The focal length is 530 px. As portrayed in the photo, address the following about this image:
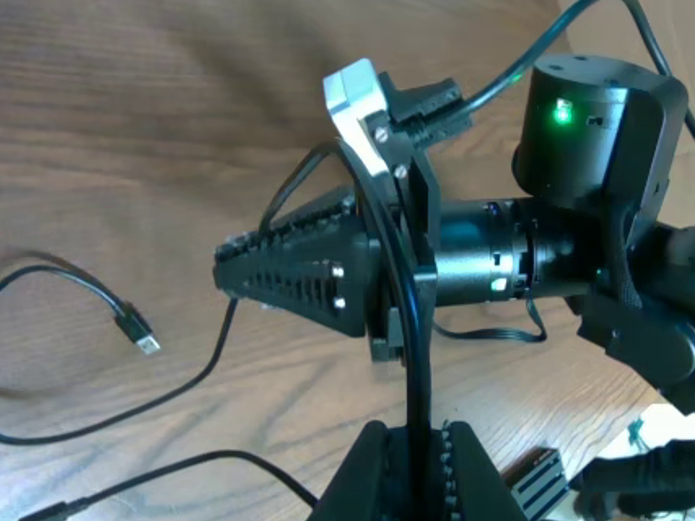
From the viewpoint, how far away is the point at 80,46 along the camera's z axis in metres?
0.42

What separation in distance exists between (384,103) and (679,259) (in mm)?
146

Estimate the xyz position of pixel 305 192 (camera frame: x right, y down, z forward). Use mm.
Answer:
(-38, -64, 511)

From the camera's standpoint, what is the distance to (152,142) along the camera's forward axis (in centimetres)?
44.0

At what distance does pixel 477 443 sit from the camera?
81mm

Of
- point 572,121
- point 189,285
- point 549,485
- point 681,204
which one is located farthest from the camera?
point 681,204

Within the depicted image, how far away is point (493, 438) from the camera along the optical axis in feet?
1.96

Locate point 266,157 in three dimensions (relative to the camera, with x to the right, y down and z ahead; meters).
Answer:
(-0.072, -0.094, 0.495)

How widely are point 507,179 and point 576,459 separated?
1.289ft

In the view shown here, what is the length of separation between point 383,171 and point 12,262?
0.916ft

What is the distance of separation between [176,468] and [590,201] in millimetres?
345

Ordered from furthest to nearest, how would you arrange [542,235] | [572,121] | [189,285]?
1. [189,285]
2. [542,235]
3. [572,121]

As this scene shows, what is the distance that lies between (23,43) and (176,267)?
7.32 inches

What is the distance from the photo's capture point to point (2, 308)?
0.37 metres

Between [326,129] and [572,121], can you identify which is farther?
[326,129]

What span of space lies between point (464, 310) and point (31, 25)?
1.533ft

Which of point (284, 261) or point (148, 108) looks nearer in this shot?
point (284, 261)

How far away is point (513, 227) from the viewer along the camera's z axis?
24.9cm

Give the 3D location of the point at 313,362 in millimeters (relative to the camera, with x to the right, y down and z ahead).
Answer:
(-29, 92, 484)

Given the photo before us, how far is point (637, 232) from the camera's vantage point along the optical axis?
0.22m

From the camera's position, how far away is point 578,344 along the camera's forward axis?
0.73 meters

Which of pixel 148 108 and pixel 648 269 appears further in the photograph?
pixel 148 108

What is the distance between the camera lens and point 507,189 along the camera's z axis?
694mm
